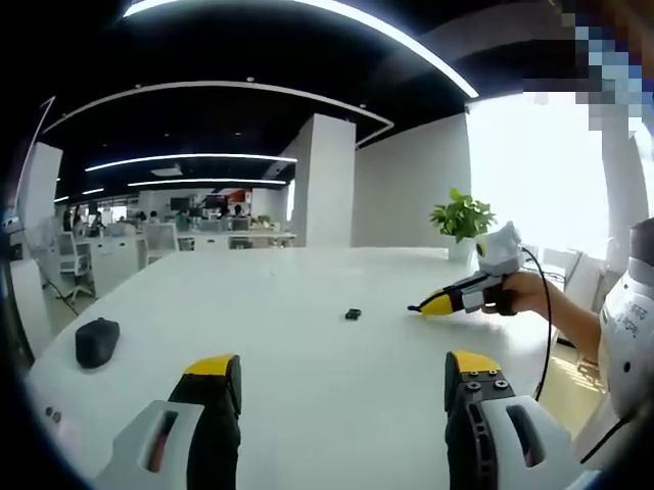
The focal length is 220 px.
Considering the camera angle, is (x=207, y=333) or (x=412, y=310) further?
(x=412, y=310)

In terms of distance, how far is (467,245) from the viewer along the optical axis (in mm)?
939

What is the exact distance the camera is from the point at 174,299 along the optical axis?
32.0cm

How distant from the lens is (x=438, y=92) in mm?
1989

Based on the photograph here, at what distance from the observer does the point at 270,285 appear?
1.551 feet

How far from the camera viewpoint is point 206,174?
4.638 meters

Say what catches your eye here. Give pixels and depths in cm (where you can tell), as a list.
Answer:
- white table (307, 408): 14.6 cm
- buckle (353, 315): 33.0 cm
- black computer mouse (97, 342)
- potted plant (462, 216): 94.4 cm

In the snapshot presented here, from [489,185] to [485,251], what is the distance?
2.476 meters

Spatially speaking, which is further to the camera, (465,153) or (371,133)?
(371,133)

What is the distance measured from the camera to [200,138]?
10.921 feet

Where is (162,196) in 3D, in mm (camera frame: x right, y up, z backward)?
(-4561, 1597, -4205)

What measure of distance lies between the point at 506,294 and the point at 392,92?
3038 millimetres

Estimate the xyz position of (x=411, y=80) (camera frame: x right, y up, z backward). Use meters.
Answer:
(0.926, 2.190, -1.901)

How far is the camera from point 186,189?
446.6 cm

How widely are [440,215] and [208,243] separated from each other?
2224 mm

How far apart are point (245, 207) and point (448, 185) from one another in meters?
4.477

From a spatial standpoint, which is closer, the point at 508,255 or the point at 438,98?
the point at 508,255

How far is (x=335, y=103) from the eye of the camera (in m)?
2.559
